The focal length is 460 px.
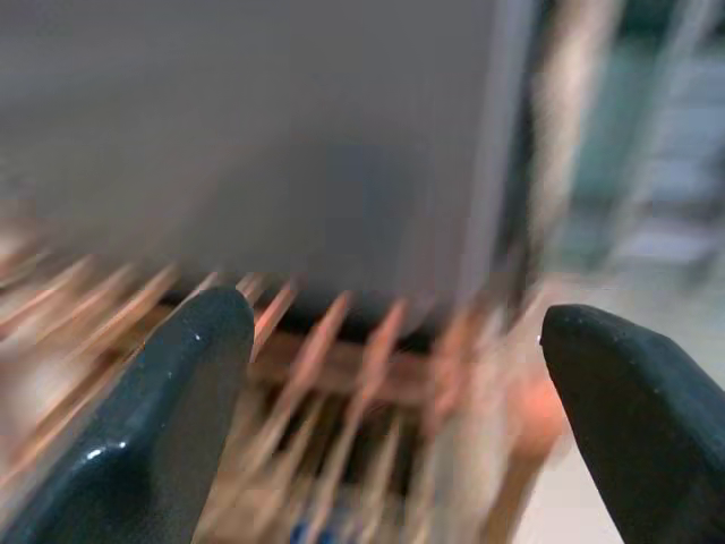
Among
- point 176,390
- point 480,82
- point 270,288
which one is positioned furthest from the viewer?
point 270,288

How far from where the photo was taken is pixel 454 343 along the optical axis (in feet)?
1.06

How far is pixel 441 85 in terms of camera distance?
24.9 cm

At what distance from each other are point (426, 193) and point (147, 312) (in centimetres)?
25.1

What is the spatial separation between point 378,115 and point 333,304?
0.14 metres

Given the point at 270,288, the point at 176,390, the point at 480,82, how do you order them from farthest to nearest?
1. the point at 270,288
2. the point at 480,82
3. the point at 176,390

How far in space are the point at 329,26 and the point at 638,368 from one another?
0.24m

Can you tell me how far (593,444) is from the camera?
82mm

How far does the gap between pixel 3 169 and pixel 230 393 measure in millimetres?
390

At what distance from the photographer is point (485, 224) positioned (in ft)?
0.91

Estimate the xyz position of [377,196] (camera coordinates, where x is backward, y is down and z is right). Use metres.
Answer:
(-0.288, -0.048, 0.008)

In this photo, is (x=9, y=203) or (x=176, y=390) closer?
(x=176, y=390)

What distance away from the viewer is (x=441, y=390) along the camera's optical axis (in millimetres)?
319

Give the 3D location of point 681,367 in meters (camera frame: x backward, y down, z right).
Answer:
(-0.068, 0.014, 0.047)

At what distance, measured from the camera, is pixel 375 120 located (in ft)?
0.88

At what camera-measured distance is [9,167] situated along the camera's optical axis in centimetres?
35.7

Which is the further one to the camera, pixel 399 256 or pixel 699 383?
pixel 399 256

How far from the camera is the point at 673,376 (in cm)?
6.6

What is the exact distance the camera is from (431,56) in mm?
244

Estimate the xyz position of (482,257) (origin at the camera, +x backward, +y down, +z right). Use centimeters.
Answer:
(-28.9, -1.0, 7.3)

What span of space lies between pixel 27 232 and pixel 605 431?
451mm

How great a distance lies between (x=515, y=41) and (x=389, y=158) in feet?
0.30

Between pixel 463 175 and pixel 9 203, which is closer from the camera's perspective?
pixel 463 175
